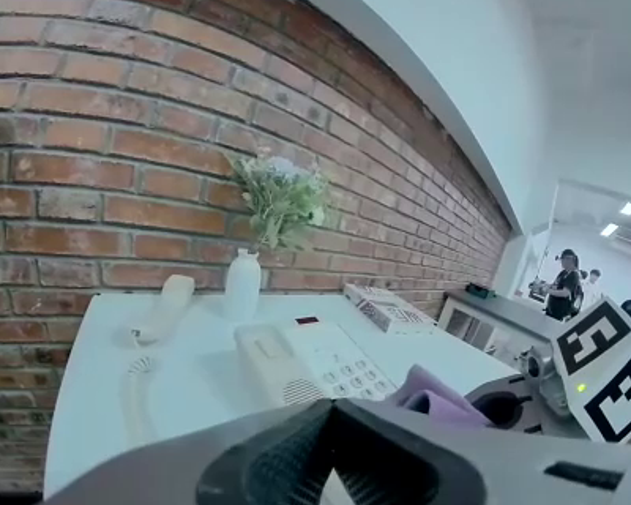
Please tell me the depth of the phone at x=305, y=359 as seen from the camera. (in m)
0.25
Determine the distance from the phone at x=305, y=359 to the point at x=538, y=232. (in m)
3.10
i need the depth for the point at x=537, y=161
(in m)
1.66
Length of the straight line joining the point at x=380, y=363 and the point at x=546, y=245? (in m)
5.79
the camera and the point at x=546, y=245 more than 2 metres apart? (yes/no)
Yes.
